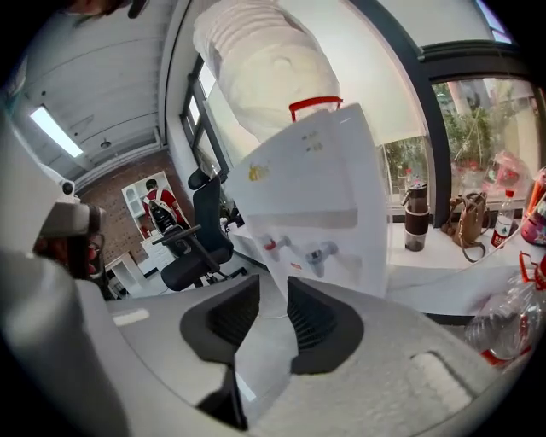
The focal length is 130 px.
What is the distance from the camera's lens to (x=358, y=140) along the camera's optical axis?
84 millimetres

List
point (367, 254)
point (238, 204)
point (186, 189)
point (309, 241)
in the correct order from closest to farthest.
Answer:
point (367, 254), point (309, 241), point (238, 204), point (186, 189)

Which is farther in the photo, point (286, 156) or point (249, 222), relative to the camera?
point (249, 222)

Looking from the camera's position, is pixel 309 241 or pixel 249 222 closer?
pixel 309 241

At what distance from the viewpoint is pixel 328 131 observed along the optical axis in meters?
0.095

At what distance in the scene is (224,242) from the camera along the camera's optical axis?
92.5 centimetres

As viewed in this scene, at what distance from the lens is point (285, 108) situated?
16.8 centimetres

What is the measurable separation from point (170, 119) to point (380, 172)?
299.4 cm

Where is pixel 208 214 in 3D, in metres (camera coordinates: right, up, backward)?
(-0.531, 0.005, -0.992)

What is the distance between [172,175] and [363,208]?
337.1cm

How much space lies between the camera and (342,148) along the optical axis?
0.095 m

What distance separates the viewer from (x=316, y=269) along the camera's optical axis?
17.7 centimetres

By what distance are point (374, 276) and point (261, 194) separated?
0.208m

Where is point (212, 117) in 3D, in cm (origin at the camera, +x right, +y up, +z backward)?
(-71.8, 114.6, -121.2)

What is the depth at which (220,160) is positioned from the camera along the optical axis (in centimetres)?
136.7

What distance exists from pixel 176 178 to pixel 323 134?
330.4cm

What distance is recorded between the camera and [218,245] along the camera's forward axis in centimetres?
91.4

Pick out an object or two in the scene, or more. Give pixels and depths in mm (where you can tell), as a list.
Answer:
- bag (472, 224)
- dispenser (315, 196): 141 mm
- flask (415, 227)
